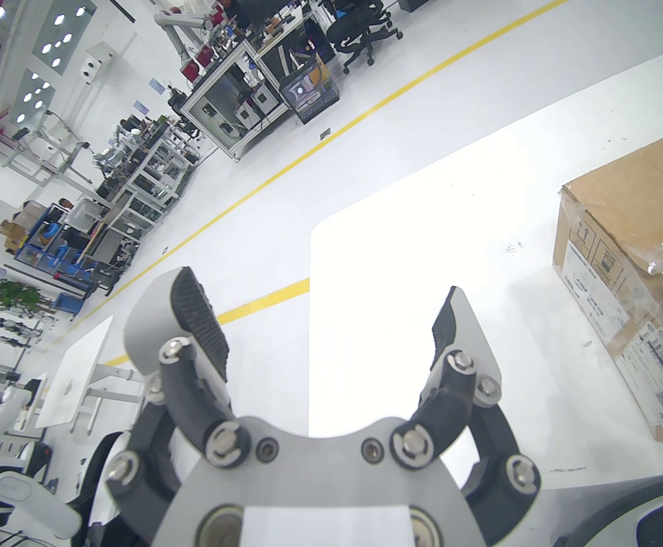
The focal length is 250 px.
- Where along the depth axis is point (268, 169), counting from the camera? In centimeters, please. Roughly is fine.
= 268
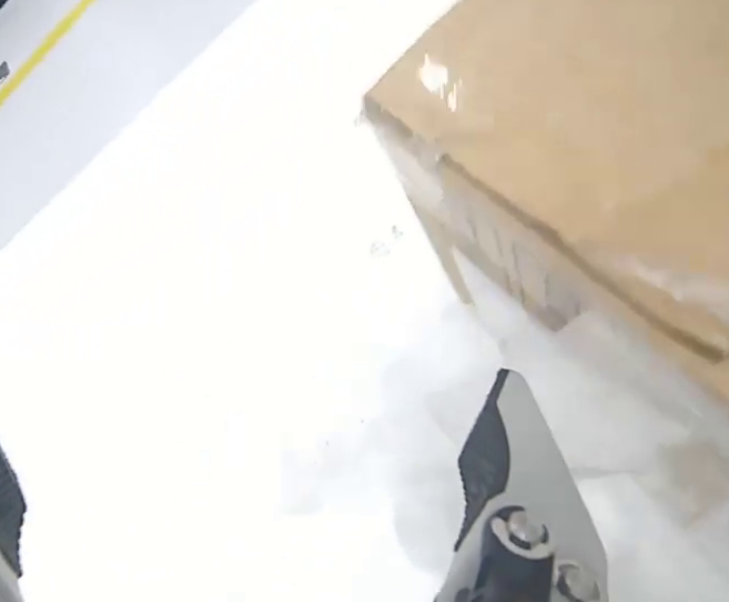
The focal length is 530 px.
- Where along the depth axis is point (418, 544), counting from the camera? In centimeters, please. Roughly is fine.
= 27
